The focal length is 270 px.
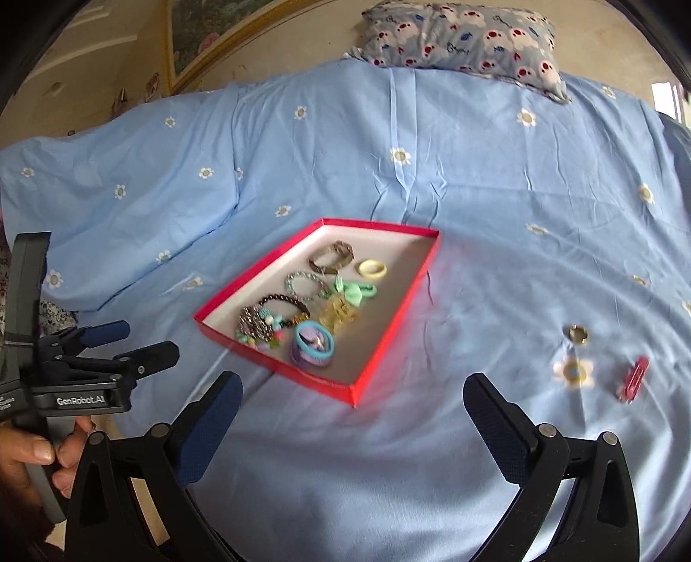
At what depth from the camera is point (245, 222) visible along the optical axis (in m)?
0.675

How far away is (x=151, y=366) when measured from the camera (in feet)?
0.432

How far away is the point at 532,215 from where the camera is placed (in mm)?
400

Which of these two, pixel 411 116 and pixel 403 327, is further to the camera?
pixel 411 116

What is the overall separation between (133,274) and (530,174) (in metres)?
0.943

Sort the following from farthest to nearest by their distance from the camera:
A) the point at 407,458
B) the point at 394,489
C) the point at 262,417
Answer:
the point at 262,417 > the point at 407,458 > the point at 394,489

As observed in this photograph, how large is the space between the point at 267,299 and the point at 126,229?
55.7 centimetres

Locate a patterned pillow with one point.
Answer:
(467, 39)

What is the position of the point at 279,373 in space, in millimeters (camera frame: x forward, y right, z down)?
(223, -63, 68)

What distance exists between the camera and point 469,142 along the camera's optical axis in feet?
1.535

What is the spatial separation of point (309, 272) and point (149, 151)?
2.495 feet

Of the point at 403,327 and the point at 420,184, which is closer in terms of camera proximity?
the point at 403,327

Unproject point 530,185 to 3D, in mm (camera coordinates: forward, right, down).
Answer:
(416, 364, -226)

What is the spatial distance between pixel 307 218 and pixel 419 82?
0.442 meters

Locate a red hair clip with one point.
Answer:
[632, 379]

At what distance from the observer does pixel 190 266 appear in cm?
51.8

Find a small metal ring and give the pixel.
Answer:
(578, 334)

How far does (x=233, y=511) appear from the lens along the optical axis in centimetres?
11.6

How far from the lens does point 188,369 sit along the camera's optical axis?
0.828 feet

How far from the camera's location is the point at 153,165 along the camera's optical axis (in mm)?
585

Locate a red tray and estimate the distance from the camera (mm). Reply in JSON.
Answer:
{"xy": [375, 311], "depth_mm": 278}
